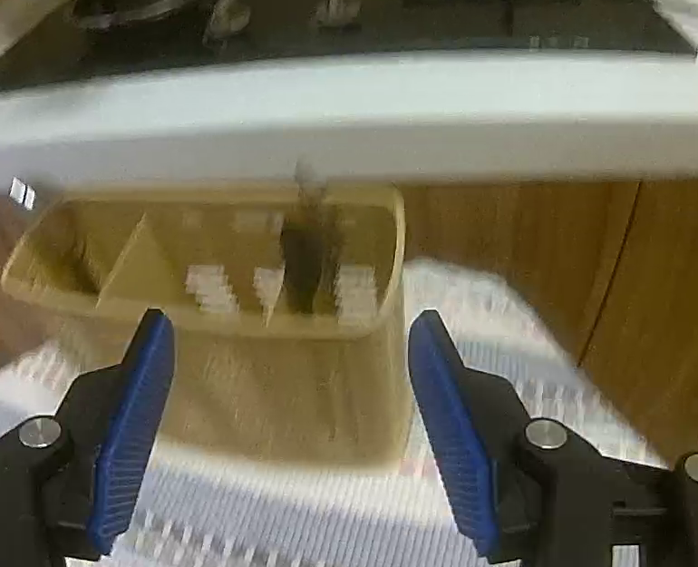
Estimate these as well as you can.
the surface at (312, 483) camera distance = 303 mm
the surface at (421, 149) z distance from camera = 360 mm
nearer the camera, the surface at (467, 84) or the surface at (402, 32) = The surface at (467, 84)
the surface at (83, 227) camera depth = 273 mm
